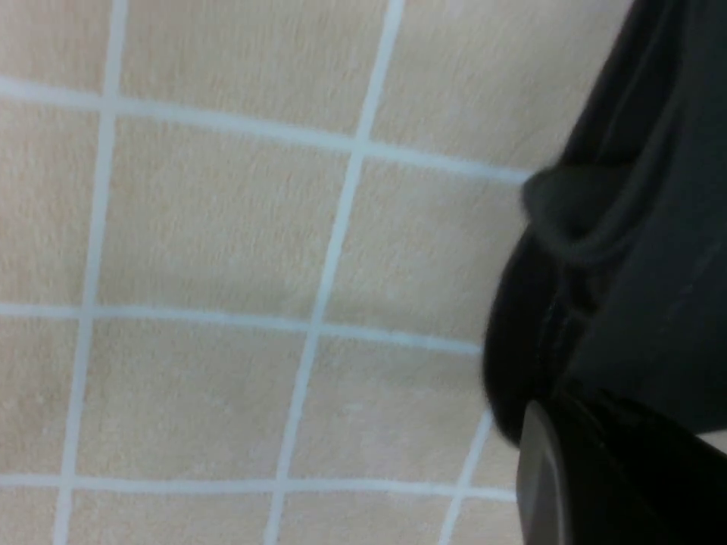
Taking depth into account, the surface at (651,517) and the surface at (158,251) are 0.09 m apart.
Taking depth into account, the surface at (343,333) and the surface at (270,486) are 0.04 m apart.
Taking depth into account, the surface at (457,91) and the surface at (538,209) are 0.03 m apart.
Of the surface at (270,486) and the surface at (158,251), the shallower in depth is the surface at (158,251).
